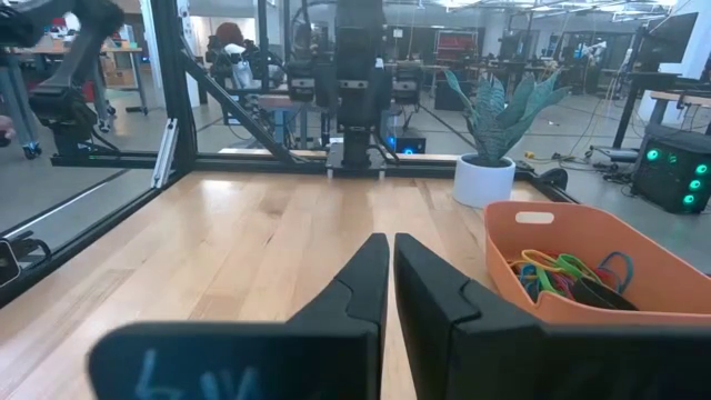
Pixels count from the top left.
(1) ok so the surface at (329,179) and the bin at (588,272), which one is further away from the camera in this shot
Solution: The surface at (329,179).
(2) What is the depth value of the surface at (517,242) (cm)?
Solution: 44.7 cm.
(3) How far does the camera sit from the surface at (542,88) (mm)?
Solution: 571 mm.
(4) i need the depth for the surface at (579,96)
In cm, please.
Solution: 377.4 cm.
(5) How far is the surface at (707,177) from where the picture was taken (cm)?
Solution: 274.1 cm.
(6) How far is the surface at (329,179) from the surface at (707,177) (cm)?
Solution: 340.6 cm.
